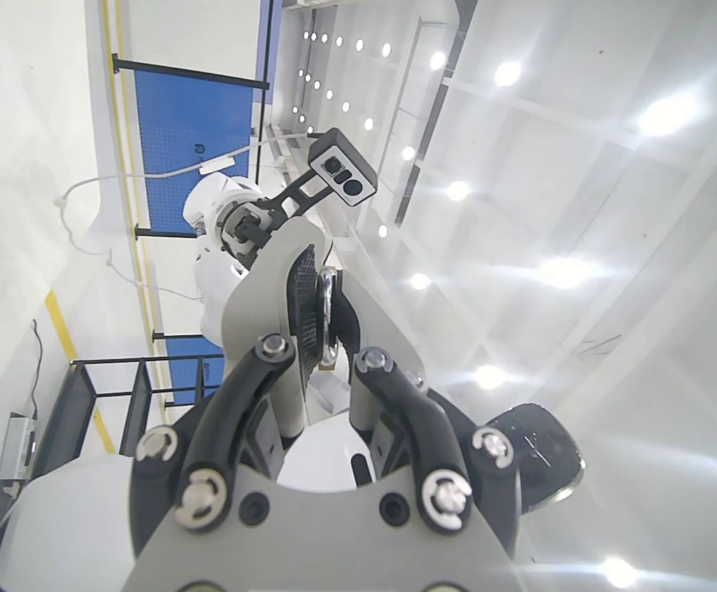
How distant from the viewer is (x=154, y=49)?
7.695 ft

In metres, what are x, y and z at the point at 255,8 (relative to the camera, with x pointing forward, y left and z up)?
(2.336, 0.779, 2.201)

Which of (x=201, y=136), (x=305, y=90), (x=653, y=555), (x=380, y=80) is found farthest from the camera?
(x=305, y=90)

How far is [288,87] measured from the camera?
25.230 ft

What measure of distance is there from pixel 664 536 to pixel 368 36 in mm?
8815

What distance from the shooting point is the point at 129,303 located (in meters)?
3.357

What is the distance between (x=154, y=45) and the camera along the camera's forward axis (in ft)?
7.641

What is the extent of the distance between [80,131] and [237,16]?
8.987 feet

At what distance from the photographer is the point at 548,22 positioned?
3.948 meters

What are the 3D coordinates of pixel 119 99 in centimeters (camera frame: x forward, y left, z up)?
(250.8, 199.9, 164.8)

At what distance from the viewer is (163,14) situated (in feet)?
7.256

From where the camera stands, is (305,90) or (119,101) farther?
(305,90)

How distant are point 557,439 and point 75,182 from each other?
925 mm

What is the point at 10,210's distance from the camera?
28.9 cm

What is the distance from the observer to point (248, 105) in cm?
279.8

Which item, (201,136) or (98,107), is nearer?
(98,107)

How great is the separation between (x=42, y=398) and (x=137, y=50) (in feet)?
8.524

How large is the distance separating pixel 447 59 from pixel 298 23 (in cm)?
423.3

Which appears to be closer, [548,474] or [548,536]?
[548,474]

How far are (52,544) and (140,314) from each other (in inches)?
161.01

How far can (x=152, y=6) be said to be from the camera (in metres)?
2.164

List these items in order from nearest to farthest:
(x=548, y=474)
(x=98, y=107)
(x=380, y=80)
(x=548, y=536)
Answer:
(x=548, y=474) < (x=98, y=107) < (x=548, y=536) < (x=380, y=80)

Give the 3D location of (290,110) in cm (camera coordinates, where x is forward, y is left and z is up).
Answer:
(796.0, 167.1, 459.8)
